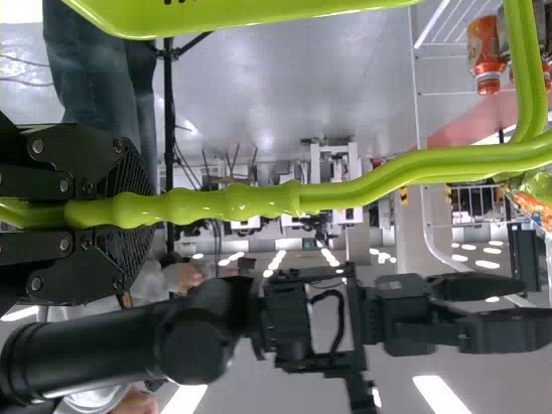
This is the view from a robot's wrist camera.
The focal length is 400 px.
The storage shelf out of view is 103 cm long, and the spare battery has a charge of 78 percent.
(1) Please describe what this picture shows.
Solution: The picture shows an apparently upside-down view of an indoor workspace, with a black gripper at the left around a bright green handle, a black robotic arm below it, and a person's legs and equipment in the background.
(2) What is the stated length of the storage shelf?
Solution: 103 cm
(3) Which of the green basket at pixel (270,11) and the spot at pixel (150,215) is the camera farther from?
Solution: green basket at pixel (270,11)
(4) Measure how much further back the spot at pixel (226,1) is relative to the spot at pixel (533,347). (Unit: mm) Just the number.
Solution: 75
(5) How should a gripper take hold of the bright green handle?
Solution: It should close firmly around the ridged grip near the middle of the handle and keep it steady while lifting.
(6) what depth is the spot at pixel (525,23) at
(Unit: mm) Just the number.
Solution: 207
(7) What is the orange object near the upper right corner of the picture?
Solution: It appears to be an orange drink can.
